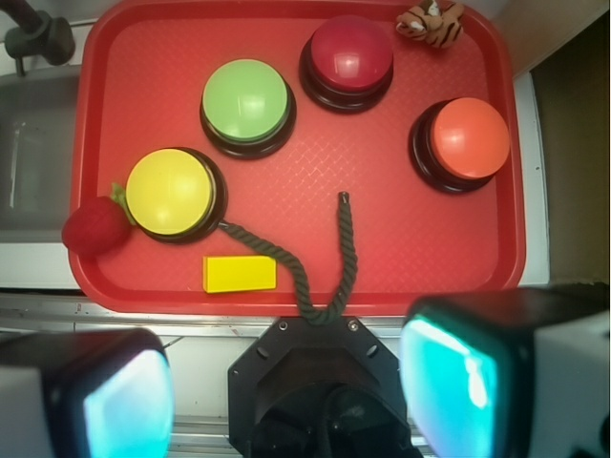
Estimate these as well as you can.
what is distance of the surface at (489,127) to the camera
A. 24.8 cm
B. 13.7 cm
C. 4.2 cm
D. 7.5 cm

A

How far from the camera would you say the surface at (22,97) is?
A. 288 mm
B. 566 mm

A

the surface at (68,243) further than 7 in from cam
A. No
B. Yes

B

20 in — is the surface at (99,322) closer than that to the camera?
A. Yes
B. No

A

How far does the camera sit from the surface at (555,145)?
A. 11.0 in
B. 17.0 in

A

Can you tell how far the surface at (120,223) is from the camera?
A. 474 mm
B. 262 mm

B

